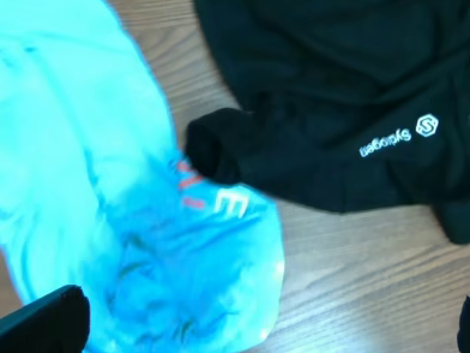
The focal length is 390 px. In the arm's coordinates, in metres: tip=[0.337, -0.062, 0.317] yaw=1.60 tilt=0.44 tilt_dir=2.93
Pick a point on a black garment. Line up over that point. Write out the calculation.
Black garment: pixel (365, 49)
Going straight down, the gripper lands at: (242, 193)
Offset right in the picture: about 0.125 m
Offset up in the picture: about 0.151 m
Picture right, in the arm's axes = (cos(yaw), sin(yaw)) = (cos(1.60), sin(1.60)) = (-0.029, 1.000)
Picture up, in the arm's axes = (-sin(yaw), cos(yaw)) = (-1.000, -0.029)
Move = offset right * picture right + offset up * picture up = 0.125 * (-0.029, 1.000) + 0.151 * (-1.000, -0.029) = (-0.155, 0.121) m
New position = tip + move = (0.337, -0.062) + (-0.155, 0.121) = (0.182, 0.059) m
Distance to move = sqrt((-0.155)^2 + 0.121^2) = 0.197 m
Already lined up (within 0.02 m)? 0.197 >= 0.02, so no
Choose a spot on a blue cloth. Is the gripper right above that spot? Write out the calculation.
Blue cloth: pixel (40, 107)
Going straight down, the gripper lands at: (242, 193)
Offset right in the picture: about -0.201 m
Offset up in the picture: about 0.085 m
Picture right, in the arm's axes = (cos(yaw), sin(yaw)) = (cos(1.60), sin(1.60)) = (-0.029, 1.000)
Picture up, in the arm's axes = (-sin(yaw), cos(yaw)) = (-1.000, -0.029)
Move = offset right * picture right + offset up * picture up = -0.201 * (-0.029, 1.000) + 0.085 * (-1.000, -0.029) = (-0.079, -0.203) m
New position = tip + move = (0.337, -0.062) + (-0.079, -0.203) = (0.258, -0.265) m
Distance to move = sqrt((-0.079)^2 + (-0.203)^2) = 0.218 m
Lined up (within 0.02 m)? 0.218 >= 0.02, so no
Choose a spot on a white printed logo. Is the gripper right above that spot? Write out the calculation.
White printed logo: pixel (428, 121)
Going straight down, the gripper lands at: (242, 193)
Offset right in the picture: about 0.202 m
Offset up in the picture: about 0.079 m
Picture right, in the arm's axes = (cos(yaw), sin(yaw)) = (cos(1.60), sin(1.60)) = (-0.029, 1.000)
Picture up, in the arm's axes = (-sin(yaw), cos(yaw)) = (-1.000, -0.029)
Move = offset right * picture right + offset up * picture up = 0.202 * (-0.029, 1.000) + 0.079 * (-1.000, -0.029) = (-0.085, 0.200) m
New position = tip + move = (0.337, -0.062) + (-0.085, 0.200) = (0.252, 0.138) m
Distance to move = sqrt((-0.085)^2 + 0.200^2) = 0.217 m
Lined up (within 0.02 m)? 0.217 >= 0.02, so no
